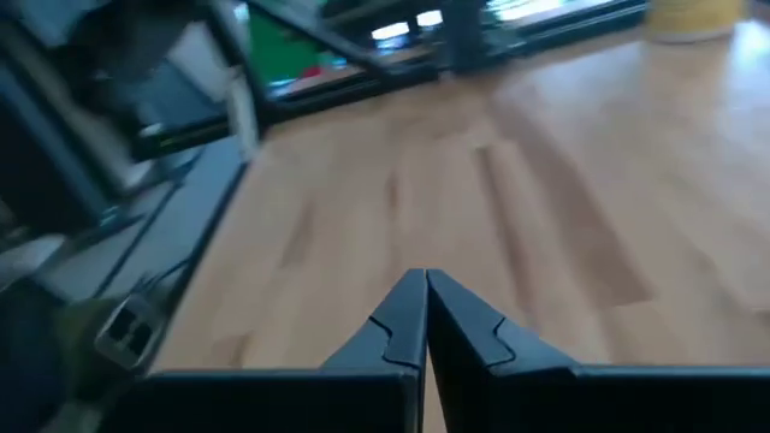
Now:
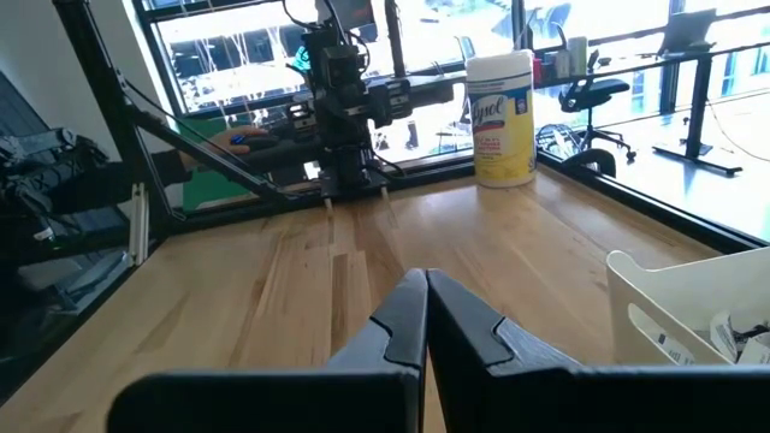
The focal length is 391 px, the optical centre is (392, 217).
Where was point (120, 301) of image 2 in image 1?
[247, 203]
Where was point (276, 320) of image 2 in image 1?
[427, 234]
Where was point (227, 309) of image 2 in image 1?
[365, 217]
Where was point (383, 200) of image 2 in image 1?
[517, 68]
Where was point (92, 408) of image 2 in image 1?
[259, 328]
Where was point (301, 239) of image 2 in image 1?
[425, 126]
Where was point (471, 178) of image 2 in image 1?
[638, 30]
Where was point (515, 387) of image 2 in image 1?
on the gripper
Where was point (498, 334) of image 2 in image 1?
on the gripper
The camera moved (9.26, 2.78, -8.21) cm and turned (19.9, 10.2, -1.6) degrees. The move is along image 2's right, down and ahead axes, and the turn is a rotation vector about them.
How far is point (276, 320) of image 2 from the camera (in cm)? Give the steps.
Match in image 1: (427, 234)
Lens distortion: small
Without the rotation = (427, 234) rotated by (-19.9, -10.2, 1.6) degrees = (354, 379)
Parallax in x = 354 - 276 = 78 px
Pixels from centre = 354 - 392 = -38 px
Depth = (focal length · move right - pixels from centre · move ahead) / parallax = (391 · 9.26 - (-38) · (-8.21)) / 78 = (3620.66 - 311.98) / 78 = 3308.68 / 78 = 42.4 cm
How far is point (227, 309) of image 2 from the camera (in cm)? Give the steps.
Match in image 1: (365, 217)
Lens distortion: small
Without the rotation = (365, 217) rotated by (-19.9, -10.2, 1.6) degrees = (287, 359)
Parallax in x = 287 - 227 = 60 px
Pixels from centre = 287 - 392 = -105 px
Depth = (focal length · move right - pixels from centre · move ahead) / parallax = (391 · 9.26 - (-105) · (-8.21)) / 60 = (3620.66 - 862.05) / 60 = 2758.61 / 60 = 46.0 cm
